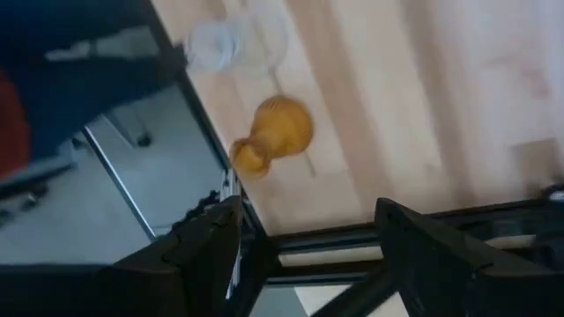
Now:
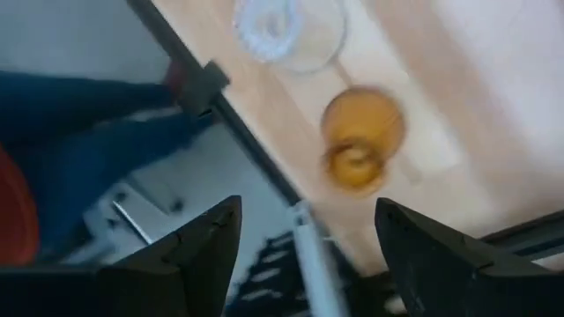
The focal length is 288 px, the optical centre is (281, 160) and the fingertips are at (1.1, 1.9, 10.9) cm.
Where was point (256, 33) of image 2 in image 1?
[202, 49]
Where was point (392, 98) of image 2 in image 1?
[306, 110]
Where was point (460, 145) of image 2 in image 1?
[344, 158]
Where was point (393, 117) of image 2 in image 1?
[302, 125]
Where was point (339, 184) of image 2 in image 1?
[242, 165]
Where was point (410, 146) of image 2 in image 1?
[312, 149]
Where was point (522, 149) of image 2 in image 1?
[383, 170]
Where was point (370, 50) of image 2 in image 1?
[298, 68]
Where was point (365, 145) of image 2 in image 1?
[258, 146]
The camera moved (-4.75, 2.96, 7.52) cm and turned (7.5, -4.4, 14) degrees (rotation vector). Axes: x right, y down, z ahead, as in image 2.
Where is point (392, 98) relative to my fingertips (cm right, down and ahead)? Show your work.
In image 1: (306, 110)
Lens distortion: small
Without the rotation = (306, 110) rotated by (-7.5, 4.4, -14) degrees = (319, 140)
Disparity in x = 319 − 392 = -73 px
Pixels from centre = 319 − 281 = 38 px
Depth = (focal length × move right − pixels from centre × move ahead) / disparity = (288 × (-4.75) − 38 × 7.52) / (-73) = (-1368 − 285.76) / (-73) = -1653.76 / (-73) = 22.7 cm
Right of the camera = (x − centre x) × depth / focal length = (392 − 281) × 22.7 / 288 = 8.7 cm
Down from the camera = (y − centre y) × depth / focal length = (98 − 160) × 22.7 / 288 = -4.9 cm
Offset = (right, down, depth) − fingertips = (8.7, -4.9, 22.7) − (1.1, 1.9, 10.9) = (7.6, -6.8, 11.8) cm
If I closed now, would that point be between the fingertips? no
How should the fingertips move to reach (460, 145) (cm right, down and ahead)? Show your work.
In image 1: (344, 158)
Lens distortion: small
Without the rotation = (344, 158) rotated by (-7.5, 4.4, -14) degrees = (370, 177)
Disparity in x = 370 − 460 = -90 px
Pixels from centre = 370 − 281 = 89 px
Depth = (focal length × move right − pixels from centre × move ahead) / disparity = (288 × (-4.75) − 89 × 7.52) / (-90) = (-1368 − 669.28) / (-90) = -2037.28 / (-90) = 22.6 cm
Right of the camera = (x − centre x) × depth / focal length = (460 − 281) × 22.6 / 288 = 14.0 cm
Down from the camera = (y − centre y) × depth / focal length = (145 − 160) × 22.6 / 288 = -1.2 cm
Offset = (right, down, depth) − fingertips = (14.0, -1.2, 22.6) − (1.1, 1.9, 10.9) = (12.9, -3.1, 11.7) cm
If I closed now, would that point be between the fingertips? no
